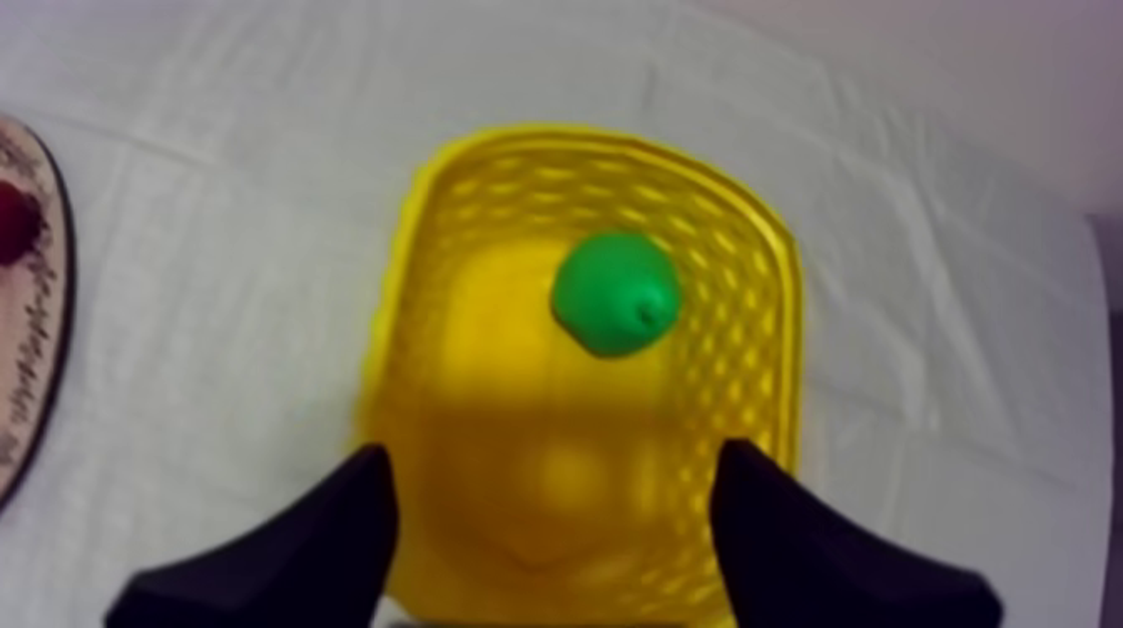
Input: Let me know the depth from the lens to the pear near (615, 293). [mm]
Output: Maybe 300 mm.
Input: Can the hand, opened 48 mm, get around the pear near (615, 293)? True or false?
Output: False
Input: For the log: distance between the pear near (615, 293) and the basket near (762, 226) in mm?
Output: Somewhere around 74 mm.
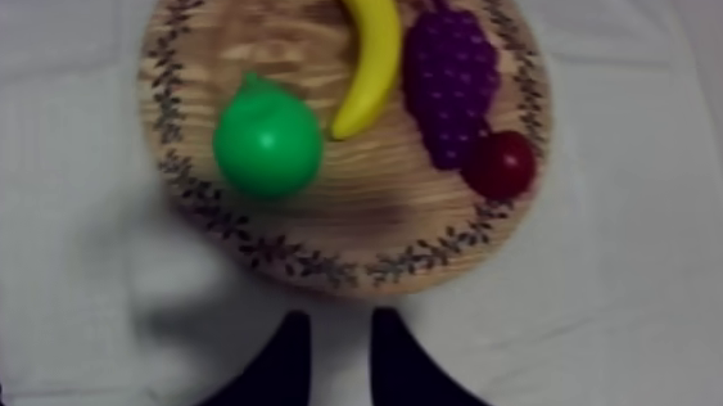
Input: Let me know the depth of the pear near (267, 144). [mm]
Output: Maybe 262 mm.
